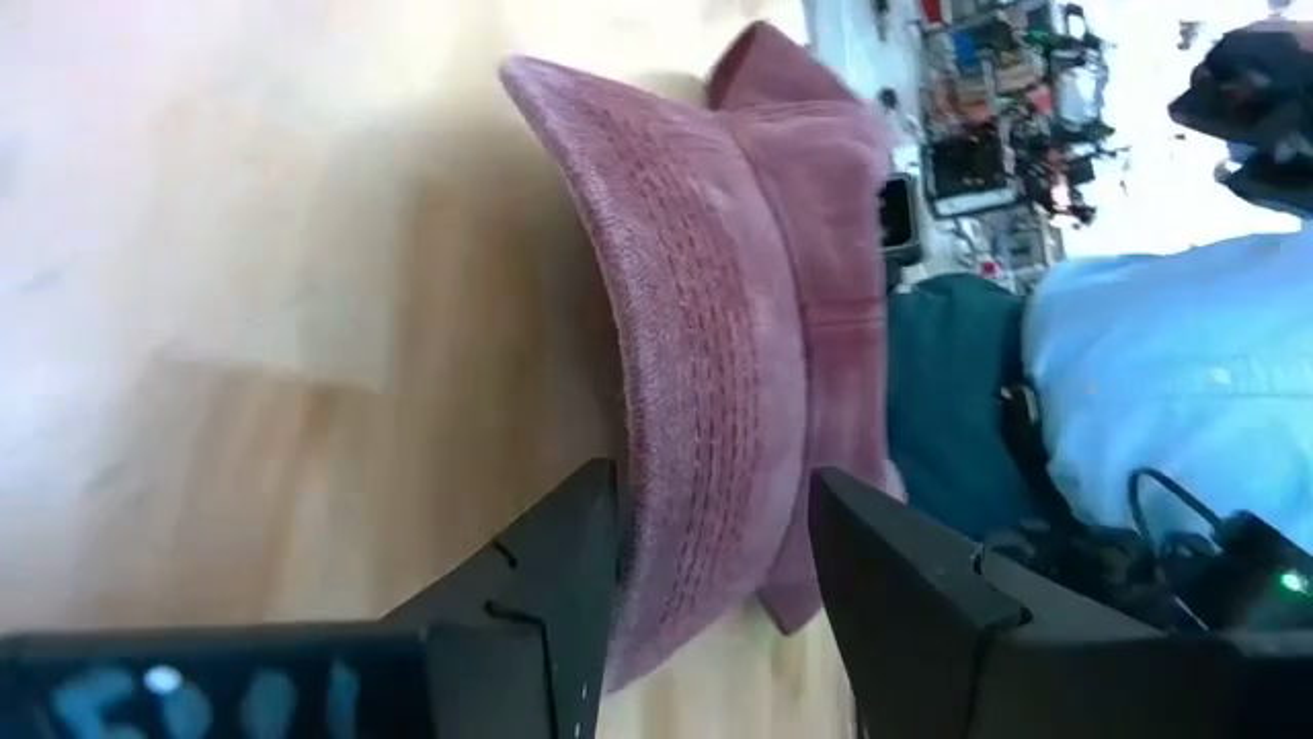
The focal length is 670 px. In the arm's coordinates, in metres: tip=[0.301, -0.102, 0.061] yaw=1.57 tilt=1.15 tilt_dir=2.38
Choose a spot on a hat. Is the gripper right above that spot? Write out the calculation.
Hat: pixel (723, 193)
Where the gripper would land: (633, 503)
Error right in the picture ≈ 0.016 m
Error up in the picture ≈ 0.071 m
Picture right, in the arm's axes = (cos(yaw), sin(yaw)) = (cos(1.57), sin(1.57)) = (0.001, 1.000)
Picture up, in the arm's axes = (-sin(yaw), cos(yaw)) = (-1.000, 0.001)
Move = error right × picture right + error up × picture up = 0.016 × (0.001, 1.000) + 0.071 × (-1.000, 0.001) = (-0.071, 0.016) m
New position = tip + move = (0.301, -0.102) + (-0.071, 0.016) = (0.230, -0.086) m
Length of the move = √((-0.071)² + 0.016²) = 0.073 m
Lined up (within 0.02 m)? 0.073 ≥ 0.02, so no
